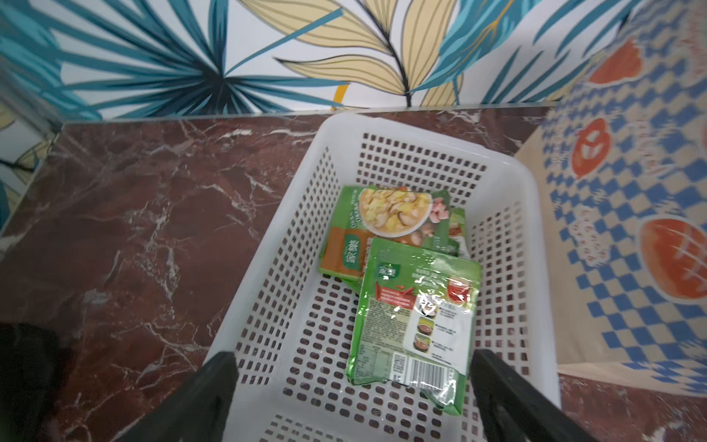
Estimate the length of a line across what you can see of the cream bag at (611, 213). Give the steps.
Actual size ≈ 28.9 cm
Opposite edges: (611, 44), (611, 371)
Size in pixels = 371 − 44 = 327 px
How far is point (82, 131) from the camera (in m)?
0.415
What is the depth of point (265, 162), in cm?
41.0
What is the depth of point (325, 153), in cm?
31.0
